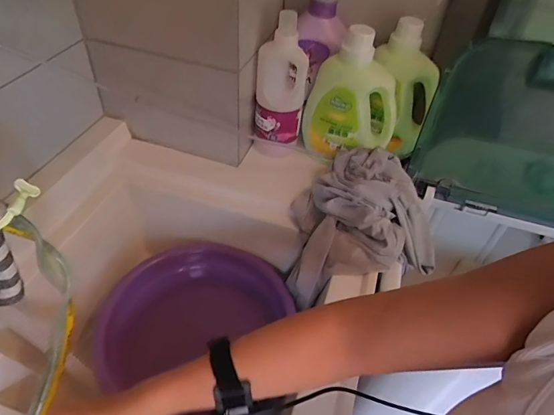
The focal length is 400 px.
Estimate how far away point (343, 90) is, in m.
0.722
